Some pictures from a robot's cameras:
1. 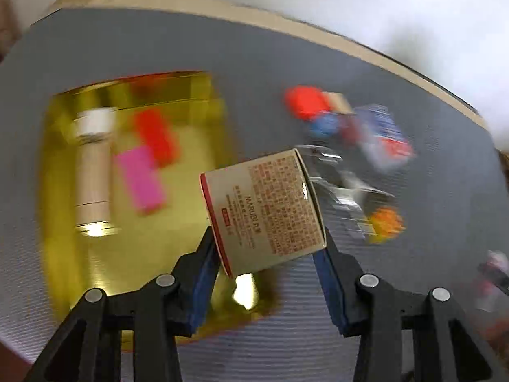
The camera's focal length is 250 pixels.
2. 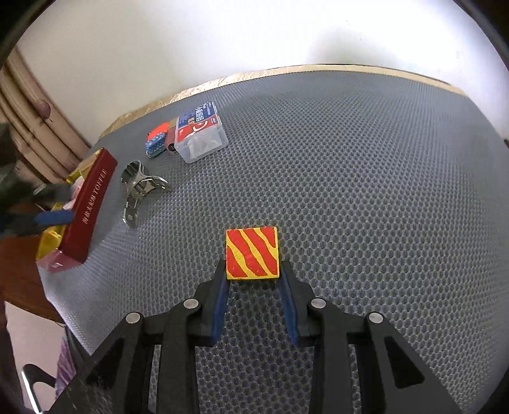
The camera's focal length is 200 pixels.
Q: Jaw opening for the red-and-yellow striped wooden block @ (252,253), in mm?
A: 32 millimetres
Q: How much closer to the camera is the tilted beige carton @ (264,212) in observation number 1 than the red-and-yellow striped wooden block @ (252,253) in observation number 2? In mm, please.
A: 23 millimetres
